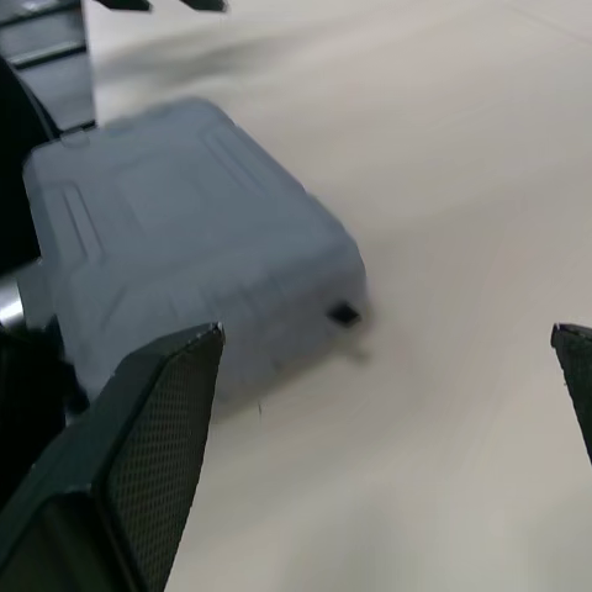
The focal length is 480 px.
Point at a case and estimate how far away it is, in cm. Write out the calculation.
Position in the image: (188, 236)
Edges: (60, 324), (300, 183)
Size in the image = √((300 - 60)² + (324 - 183)²) = 278 px
Real size ≈ 11.6 cm
Distance from the camera = focal length × real size / size in the image = 480 × 11.6 / 278 = 20.0 cm
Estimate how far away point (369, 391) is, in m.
0.189
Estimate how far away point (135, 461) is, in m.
0.061
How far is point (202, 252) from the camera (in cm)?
19.6
